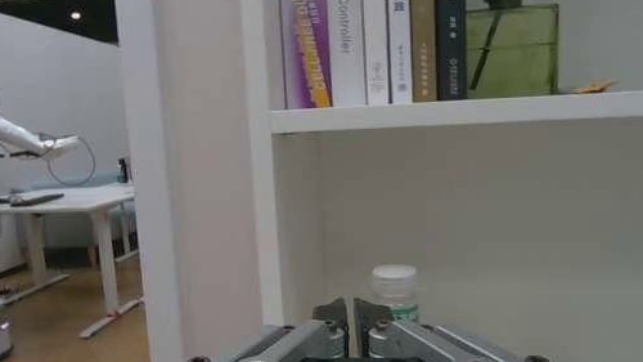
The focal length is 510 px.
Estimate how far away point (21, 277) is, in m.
3.878
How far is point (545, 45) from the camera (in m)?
0.472
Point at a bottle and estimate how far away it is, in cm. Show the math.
Pixel: (392, 281)
Edge pixels: (374, 295), (415, 292)
Apparent size = √((415 − 374)² + (295 − 292)²) = 41 px
Actual size ≈ 3.5 cm
Depth = focal length × actual size / apparent size = 510 × 3.5 / 41 = 43.5 cm
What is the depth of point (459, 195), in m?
0.627
